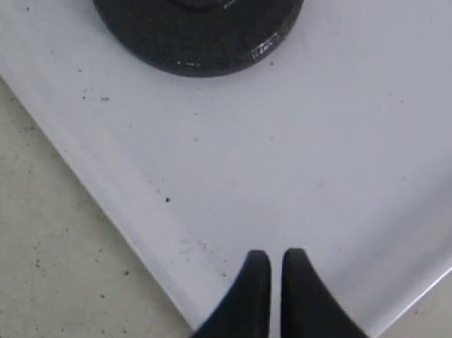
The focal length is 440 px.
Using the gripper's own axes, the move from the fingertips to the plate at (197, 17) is 3.3 cm left, 6.4 cm up and 9.3 cm forward.
